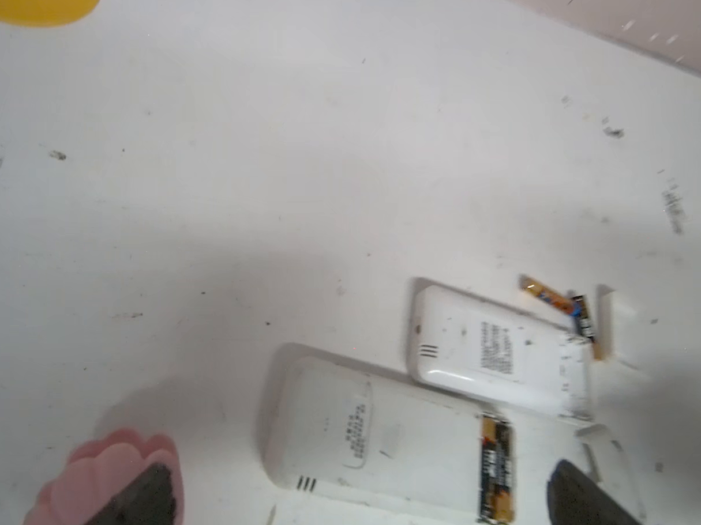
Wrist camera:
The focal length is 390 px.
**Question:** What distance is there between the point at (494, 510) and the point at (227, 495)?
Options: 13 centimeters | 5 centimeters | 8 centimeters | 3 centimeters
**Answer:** 13 centimeters

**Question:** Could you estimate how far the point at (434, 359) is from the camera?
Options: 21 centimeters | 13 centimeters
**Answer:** 21 centimeters

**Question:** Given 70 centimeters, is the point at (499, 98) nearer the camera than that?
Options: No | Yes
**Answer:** Yes

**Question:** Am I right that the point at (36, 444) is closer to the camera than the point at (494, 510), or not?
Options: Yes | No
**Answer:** Yes

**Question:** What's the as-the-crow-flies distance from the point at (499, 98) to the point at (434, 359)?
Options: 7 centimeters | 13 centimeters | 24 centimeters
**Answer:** 24 centimeters

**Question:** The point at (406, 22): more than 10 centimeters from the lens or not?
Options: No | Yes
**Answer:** Yes

